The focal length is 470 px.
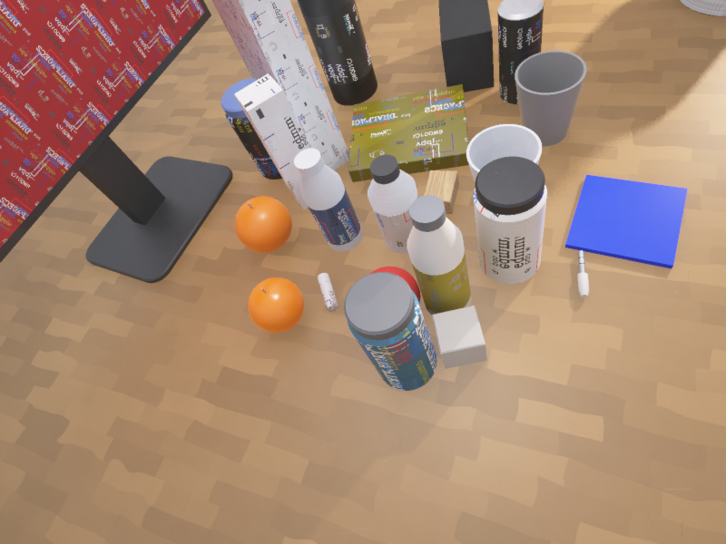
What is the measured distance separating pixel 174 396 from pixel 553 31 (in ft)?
2.474

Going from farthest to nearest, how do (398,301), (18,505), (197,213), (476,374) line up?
(197,213)
(18,505)
(476,374)
(398,301)

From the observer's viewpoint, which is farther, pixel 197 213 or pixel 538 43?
pixel 197 213

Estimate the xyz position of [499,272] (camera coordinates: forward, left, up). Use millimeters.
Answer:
(510, -147, 0)

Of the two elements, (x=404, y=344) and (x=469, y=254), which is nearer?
(x=404, y=344)

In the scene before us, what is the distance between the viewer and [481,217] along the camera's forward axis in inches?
17.70

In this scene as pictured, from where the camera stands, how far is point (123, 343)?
24.80 inches

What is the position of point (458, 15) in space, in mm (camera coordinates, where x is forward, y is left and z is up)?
(665, -134, 359)

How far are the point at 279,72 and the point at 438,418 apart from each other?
424 millimetres

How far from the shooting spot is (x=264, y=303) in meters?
0.531

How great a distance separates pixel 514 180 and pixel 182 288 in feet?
1.500

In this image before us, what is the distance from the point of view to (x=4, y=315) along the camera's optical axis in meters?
0.718

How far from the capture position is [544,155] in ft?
2.011

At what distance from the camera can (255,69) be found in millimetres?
664

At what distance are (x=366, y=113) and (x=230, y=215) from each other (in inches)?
9.92

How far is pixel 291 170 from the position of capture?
61.2 centimetres

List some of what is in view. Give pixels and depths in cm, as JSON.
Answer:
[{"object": "tile", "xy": [628, 220], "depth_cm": 52.7}, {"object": "box", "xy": [410, 132], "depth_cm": 66.4}, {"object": "cube", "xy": [459, 337], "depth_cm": 46.7}]

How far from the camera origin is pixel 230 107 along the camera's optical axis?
61.4cm
